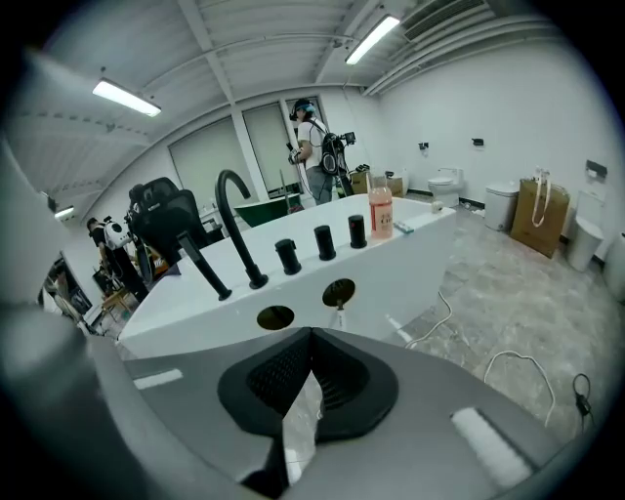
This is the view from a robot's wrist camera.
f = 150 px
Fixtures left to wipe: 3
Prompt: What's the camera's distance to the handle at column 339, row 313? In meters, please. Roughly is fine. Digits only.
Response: 0.4

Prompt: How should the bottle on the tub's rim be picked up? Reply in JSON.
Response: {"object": "bottle of pinkish-orange liquid", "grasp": "around the body", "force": "gentle but firm", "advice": "keep it upright and lift it straight up before moving it away from the rim"}

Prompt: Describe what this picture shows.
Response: A gripper's wide-angle camera looks at a white bathtub with black fittings in a large room, with toilets along the right wall and people wearing backpack-like gear in the background.

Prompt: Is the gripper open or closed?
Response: The gripper's tips look closed or nearly closed.

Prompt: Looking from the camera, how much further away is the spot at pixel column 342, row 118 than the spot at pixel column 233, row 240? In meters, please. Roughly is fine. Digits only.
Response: 2.1

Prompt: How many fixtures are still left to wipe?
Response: There are 3 fixtures left to wipe.

